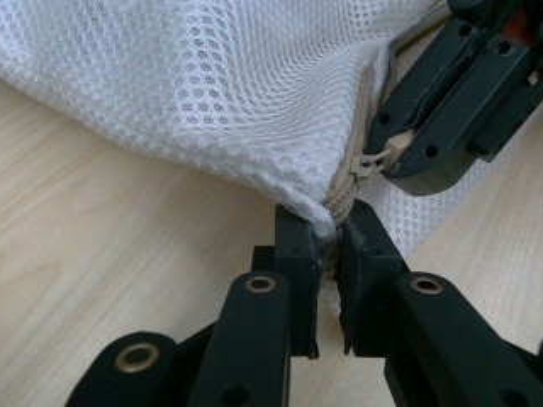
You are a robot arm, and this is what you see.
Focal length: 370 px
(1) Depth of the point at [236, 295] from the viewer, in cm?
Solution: It's 6.6 cm away.
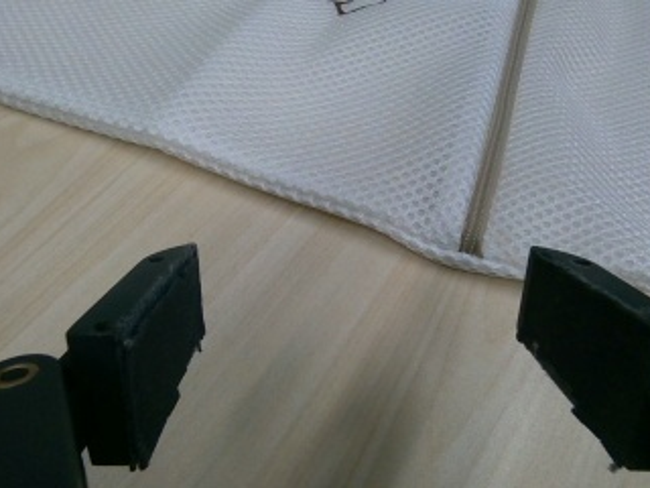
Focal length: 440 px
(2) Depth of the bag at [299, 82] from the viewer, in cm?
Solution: It's 19.6 cm away.
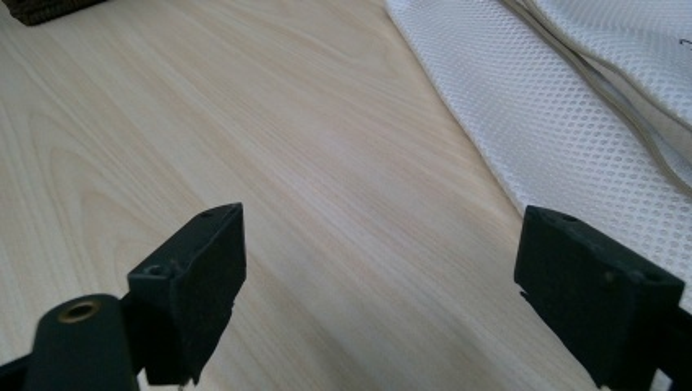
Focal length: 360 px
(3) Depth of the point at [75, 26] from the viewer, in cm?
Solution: It's 26.0 cm away.
